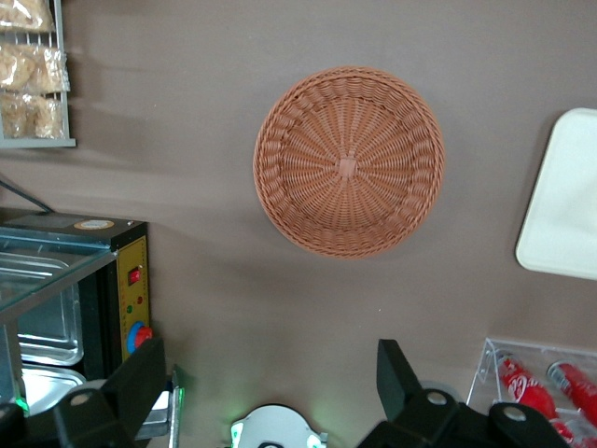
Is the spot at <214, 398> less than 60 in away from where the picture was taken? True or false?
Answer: true
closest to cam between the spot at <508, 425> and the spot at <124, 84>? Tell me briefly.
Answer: the spot at <508, 425>
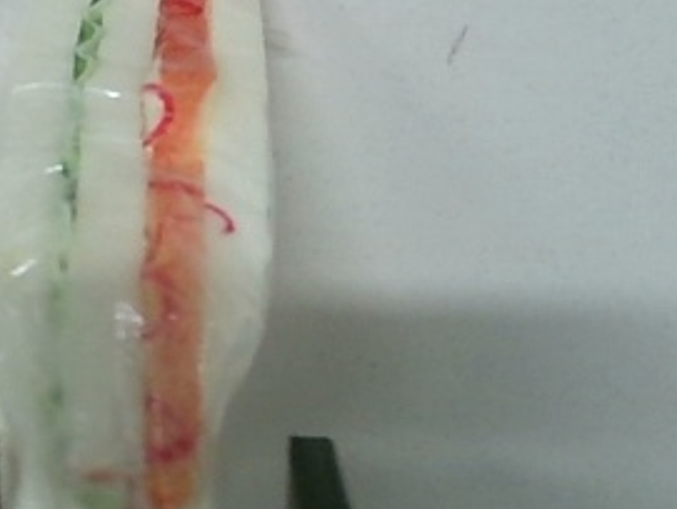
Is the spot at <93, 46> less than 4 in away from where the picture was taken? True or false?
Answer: false
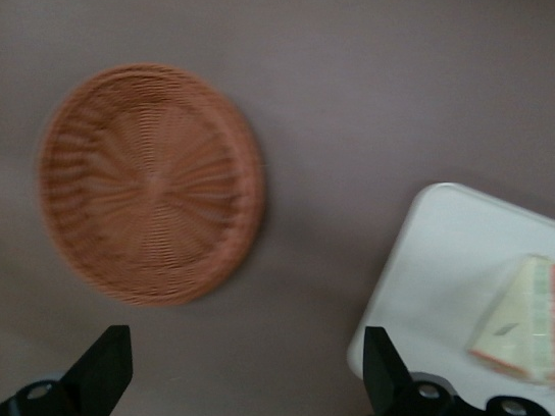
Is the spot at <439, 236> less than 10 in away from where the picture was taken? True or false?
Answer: false
